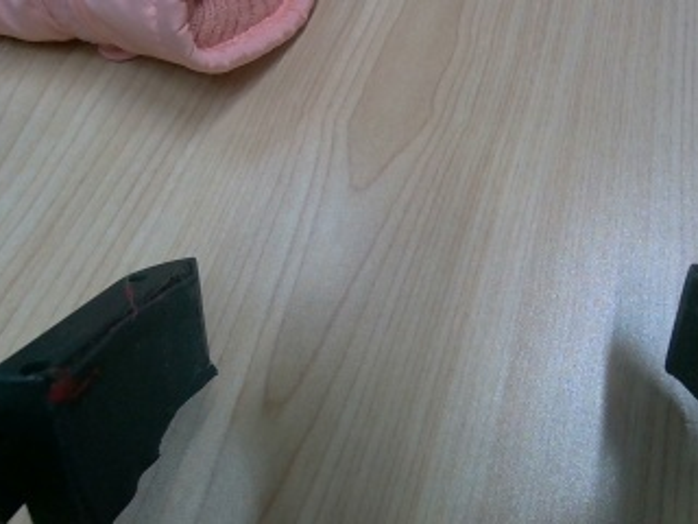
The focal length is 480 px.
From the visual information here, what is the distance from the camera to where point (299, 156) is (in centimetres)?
13.7

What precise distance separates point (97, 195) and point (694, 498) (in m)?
0.162

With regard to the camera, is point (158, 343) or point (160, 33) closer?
point (158, 343)

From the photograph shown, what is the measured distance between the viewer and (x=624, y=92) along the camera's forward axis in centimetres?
12.9

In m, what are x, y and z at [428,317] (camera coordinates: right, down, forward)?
(0.018, 0.013, 0.108)

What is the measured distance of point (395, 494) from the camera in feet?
0.304

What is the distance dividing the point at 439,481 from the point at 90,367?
6.5cm

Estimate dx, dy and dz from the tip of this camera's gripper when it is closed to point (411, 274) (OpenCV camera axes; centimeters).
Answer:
(-0.5, -0.5, 0.2)

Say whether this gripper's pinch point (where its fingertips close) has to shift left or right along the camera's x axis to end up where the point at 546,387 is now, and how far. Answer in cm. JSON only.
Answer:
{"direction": "right", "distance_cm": 2.2}

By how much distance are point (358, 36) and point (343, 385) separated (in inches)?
4.49

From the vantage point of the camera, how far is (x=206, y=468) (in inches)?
3.99

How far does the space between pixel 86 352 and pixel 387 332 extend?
61 millimetres

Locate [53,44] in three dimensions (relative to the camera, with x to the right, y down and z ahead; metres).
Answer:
(-0.105, -0.078, 0.178)

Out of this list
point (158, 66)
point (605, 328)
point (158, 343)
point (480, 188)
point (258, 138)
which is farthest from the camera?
point (158, 66)

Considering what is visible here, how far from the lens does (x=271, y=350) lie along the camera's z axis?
11.1 centimetres

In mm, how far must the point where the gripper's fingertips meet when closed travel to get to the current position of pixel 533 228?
30

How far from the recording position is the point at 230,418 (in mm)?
105

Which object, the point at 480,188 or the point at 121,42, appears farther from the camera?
the point at 121,42

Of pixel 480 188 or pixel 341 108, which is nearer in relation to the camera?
pixel 480 188

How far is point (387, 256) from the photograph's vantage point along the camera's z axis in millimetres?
117

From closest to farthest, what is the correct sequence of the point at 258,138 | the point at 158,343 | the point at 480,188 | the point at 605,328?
the point at 158,343 → the point at 605,328 → the point at 480,188 → the point at 258,138

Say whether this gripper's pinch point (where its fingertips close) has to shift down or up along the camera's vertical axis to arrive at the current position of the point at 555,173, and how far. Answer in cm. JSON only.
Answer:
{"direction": "up", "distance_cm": 3.1}

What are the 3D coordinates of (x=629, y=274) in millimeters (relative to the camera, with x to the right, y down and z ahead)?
(66, 3, 105)

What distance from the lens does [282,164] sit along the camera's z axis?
0.136 meters

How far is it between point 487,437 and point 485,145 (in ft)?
0.251

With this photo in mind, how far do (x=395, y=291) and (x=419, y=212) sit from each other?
0.075 feet

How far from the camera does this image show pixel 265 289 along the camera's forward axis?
11.8cm
